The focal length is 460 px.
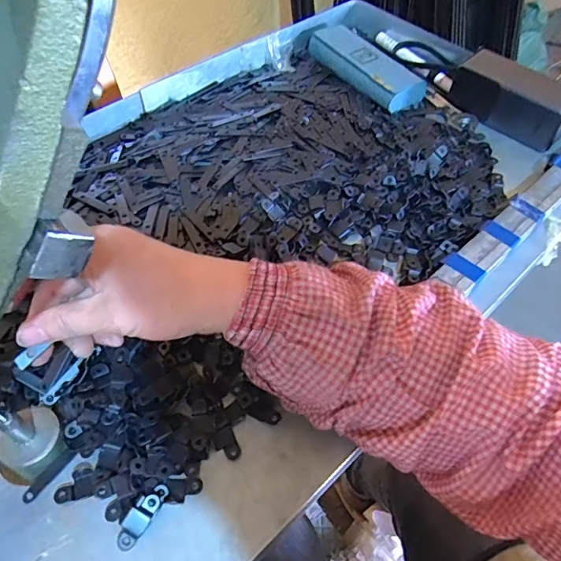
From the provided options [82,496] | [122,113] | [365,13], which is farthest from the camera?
[365,13]

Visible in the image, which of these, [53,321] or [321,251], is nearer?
[53,321]

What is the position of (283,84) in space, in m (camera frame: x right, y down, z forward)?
(0.003, -0.235, 0.554)

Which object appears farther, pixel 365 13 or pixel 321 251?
pixel 365 13

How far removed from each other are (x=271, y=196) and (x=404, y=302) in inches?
7.75

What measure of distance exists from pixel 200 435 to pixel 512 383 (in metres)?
0.20

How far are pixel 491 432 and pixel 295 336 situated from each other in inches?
4.80

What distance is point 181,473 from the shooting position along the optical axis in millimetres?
304

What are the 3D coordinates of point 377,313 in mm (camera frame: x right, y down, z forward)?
(57, 19, 269)

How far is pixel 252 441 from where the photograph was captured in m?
0.32

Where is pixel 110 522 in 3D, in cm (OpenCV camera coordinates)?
(-10.5, 14.9, 28.5)

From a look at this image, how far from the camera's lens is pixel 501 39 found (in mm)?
1501

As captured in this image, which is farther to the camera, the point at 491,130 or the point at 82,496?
the point at 491,130

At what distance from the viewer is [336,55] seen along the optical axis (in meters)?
0.57

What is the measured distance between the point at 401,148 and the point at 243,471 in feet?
1.17

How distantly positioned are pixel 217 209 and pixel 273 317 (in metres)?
0.19

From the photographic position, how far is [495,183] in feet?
1.54

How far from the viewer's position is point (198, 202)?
1.391ft

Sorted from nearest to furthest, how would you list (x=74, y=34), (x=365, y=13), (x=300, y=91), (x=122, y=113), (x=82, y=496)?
(x=74, y=34)
(x=82, y=496)
(x=122, y=113)
(x=300, y=91)
(x=365, y=13)

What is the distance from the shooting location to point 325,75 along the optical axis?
57.5 centimetres

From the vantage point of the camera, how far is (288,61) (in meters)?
0.59

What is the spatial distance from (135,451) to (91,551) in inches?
2.35

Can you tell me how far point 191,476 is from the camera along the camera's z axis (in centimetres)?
30.1
